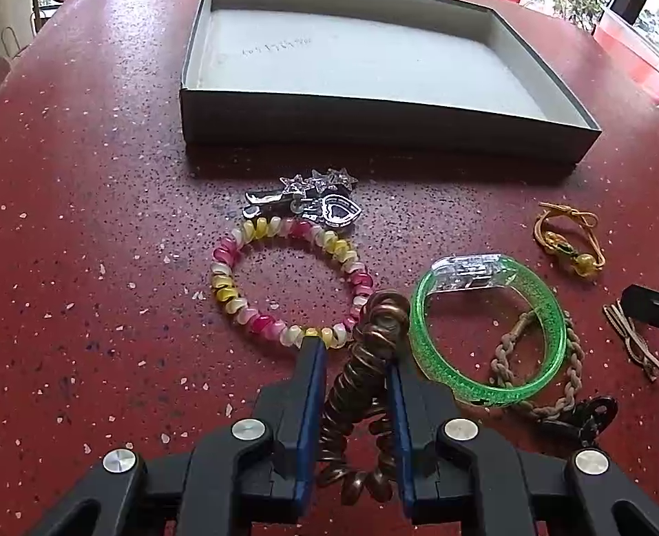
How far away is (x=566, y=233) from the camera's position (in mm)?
239

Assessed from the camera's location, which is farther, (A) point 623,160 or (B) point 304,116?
(A) point 623,160

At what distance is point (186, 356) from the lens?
0.158m

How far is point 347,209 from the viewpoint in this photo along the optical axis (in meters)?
0.209

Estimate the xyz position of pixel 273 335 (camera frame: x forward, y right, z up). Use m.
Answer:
(0.164, -0.022, -0.027)

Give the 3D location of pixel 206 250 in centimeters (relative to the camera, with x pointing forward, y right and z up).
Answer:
(18.7, -5.5, 0.7)

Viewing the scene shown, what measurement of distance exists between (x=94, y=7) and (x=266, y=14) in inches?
6.75

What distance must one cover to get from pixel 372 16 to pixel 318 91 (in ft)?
0.512

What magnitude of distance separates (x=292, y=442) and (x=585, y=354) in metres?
0.182

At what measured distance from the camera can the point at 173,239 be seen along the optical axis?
0.186m

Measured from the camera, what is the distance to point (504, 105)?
0.307m

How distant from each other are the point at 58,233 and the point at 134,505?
16.0 cm

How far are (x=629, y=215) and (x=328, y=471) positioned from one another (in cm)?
29.6

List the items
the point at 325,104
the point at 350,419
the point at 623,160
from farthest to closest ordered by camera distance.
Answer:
the point at 623,160
the point at 325,104
the point at 350,419

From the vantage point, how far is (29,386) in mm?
135

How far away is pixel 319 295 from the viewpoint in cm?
18.5

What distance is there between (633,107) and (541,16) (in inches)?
9.20

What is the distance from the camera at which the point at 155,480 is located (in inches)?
2.74

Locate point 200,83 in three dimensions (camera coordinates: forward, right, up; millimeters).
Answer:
(249, -86, 118)

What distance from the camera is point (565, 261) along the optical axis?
0.221m

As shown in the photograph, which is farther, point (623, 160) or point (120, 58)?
point (623, 160)

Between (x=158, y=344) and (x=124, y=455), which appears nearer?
(x=124, y=455)

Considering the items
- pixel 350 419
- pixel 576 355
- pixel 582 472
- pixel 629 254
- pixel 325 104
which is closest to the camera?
pixel 582 472
